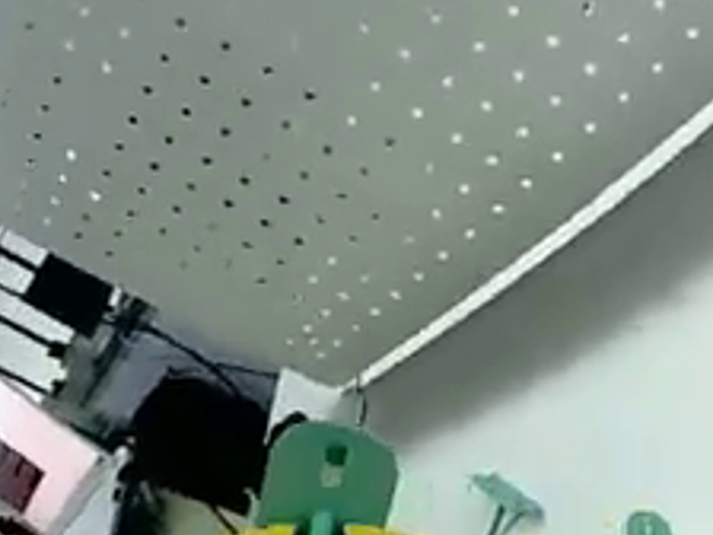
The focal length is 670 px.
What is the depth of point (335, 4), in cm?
31.2
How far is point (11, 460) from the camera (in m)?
0.779
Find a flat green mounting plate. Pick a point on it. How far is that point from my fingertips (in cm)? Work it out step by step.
Where the fingertips would meet: at (364, 486), depth ≈ 12.8 cm
Flat green mounting plate: at (326, 476), depth ≈ 12.1 cm
Forward = object depth - fingertip depth = 12.1 - 12.8 = -0.7 cm
Right of the fingertips ≈ -0.8 cm
Down from the fingertips ≈ -0.5 cm
Total distance = sqrt(forward^2 + right^2 + down^2) = sqrt((-0.7)^2 + (-0.8)^2 + (-0.5)^2) = 1.2 cm
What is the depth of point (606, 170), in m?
0.350
